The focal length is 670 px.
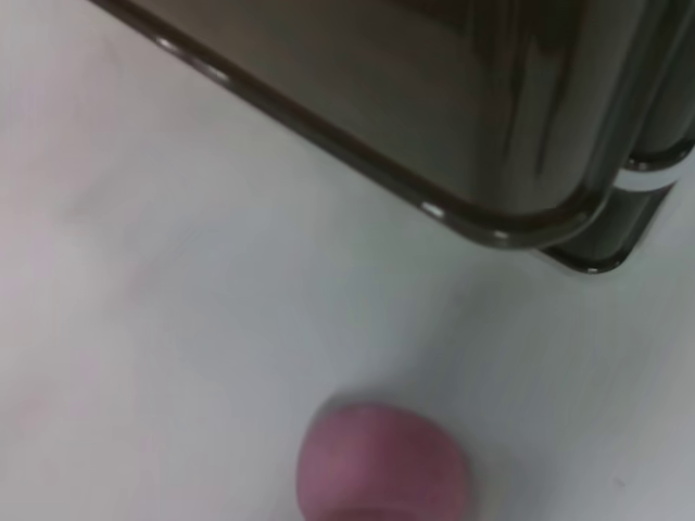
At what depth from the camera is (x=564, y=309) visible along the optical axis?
1.069 feet

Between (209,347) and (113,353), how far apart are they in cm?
5.1

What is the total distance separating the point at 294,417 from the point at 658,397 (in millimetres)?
169

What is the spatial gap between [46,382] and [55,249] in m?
0.07

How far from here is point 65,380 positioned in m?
0.35

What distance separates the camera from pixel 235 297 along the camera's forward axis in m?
0.35

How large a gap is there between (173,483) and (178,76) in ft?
0.74

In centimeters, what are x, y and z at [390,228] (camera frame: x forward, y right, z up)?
(34.8, 3.1, 1.3)

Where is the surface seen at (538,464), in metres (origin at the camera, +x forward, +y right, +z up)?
(0.310, 0.095, -0.096)

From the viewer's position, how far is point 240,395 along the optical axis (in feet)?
1.10

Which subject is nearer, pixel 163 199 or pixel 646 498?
pixel 646 498

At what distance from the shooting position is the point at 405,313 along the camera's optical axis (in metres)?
0.34

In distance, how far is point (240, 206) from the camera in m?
0.36

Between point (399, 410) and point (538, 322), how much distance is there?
7.9 centimetres

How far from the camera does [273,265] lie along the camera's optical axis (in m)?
0.35

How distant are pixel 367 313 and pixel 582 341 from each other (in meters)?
0.10

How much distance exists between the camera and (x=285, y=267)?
1.147ft

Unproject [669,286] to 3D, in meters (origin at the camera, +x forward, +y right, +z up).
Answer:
(0.322, 0.160, -0.015)

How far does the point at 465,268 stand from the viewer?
0.34 meters
